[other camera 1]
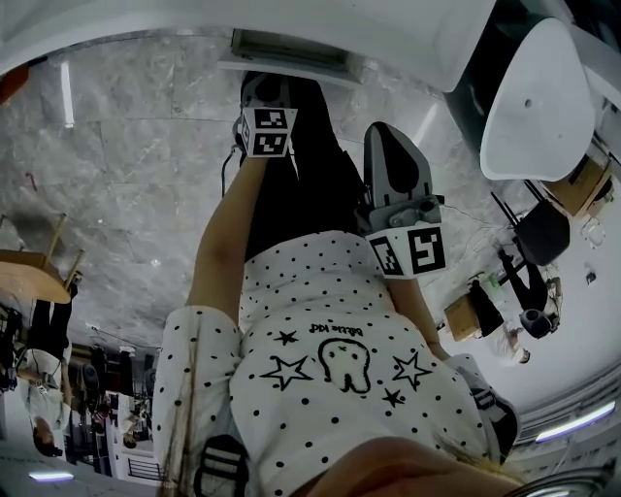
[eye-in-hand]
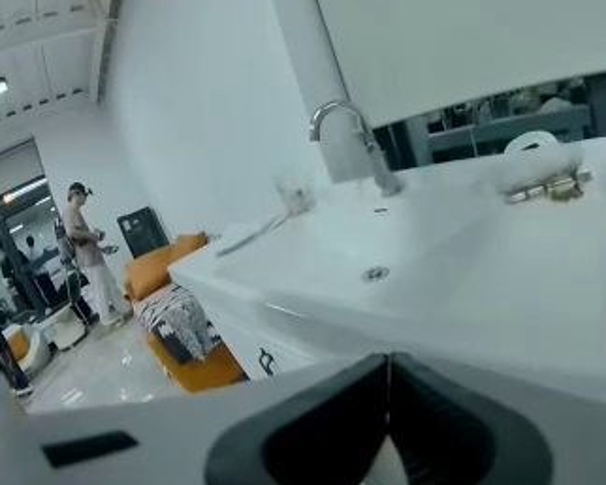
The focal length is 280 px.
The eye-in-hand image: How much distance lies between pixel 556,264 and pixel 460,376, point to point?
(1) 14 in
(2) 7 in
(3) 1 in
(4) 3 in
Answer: 2
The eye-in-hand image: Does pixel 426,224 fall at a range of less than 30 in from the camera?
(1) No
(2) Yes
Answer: 2
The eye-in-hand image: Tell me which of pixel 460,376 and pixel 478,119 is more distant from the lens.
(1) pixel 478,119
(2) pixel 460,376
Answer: 1
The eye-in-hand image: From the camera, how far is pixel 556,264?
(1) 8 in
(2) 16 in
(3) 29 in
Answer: 1
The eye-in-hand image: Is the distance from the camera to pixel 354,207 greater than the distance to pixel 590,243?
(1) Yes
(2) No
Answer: 1
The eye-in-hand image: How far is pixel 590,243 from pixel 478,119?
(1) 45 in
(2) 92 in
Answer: 1
